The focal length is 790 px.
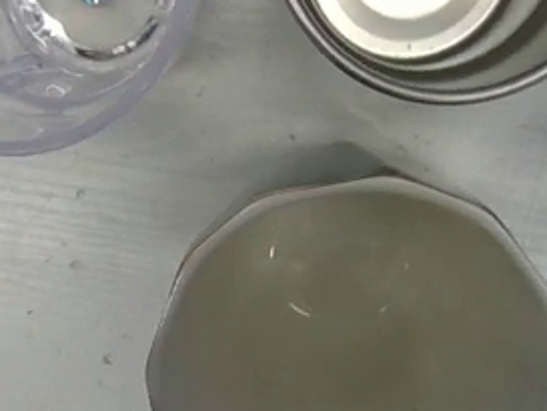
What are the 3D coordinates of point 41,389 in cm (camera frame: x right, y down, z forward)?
(-8.3, 6.6, 27.3)

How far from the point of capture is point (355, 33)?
248mm

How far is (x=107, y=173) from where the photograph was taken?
0.849 feet

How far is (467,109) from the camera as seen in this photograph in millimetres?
251

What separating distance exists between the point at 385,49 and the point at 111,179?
95mm

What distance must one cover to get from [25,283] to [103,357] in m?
0.037

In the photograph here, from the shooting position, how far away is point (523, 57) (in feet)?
0.614

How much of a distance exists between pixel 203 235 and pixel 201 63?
54 millimetres

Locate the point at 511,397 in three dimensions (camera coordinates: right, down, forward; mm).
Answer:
(50, 40, 164)

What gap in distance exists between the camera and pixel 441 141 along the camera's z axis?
25.3cm

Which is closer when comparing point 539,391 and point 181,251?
point 539,391

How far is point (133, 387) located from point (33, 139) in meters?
0.091

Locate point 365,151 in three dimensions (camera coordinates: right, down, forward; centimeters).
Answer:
(2.9, -1.6, 25.4)

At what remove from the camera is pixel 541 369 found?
0.161 meters

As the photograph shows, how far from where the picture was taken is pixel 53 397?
0.896ft

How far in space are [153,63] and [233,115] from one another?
0.029 m

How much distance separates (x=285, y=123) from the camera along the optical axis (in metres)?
0.254

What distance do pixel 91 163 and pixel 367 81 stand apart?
0.119 m

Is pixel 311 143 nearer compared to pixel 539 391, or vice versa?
pixel 539 391

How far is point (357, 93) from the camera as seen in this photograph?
25.1 centimetres
